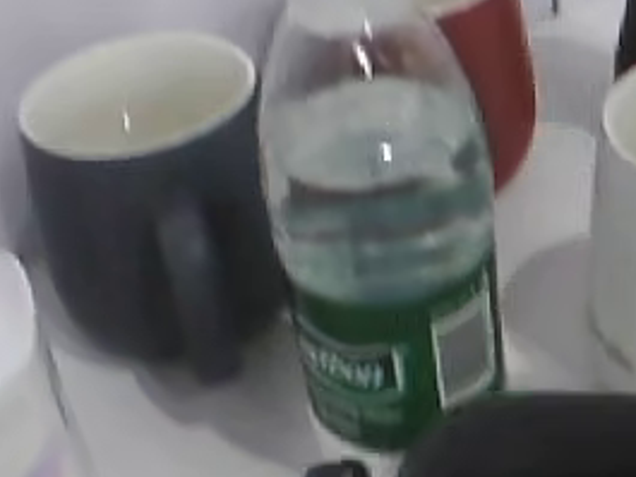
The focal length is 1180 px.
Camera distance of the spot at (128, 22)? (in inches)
approx. 18.1 in
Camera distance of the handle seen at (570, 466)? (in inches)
approx. 3.3 in
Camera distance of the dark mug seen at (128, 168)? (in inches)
approx. 14.1 in
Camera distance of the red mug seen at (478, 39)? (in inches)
approx. 16.7 in
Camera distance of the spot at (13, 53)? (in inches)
approx. 17.3 in
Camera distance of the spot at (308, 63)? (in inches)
approx. 11.0 in
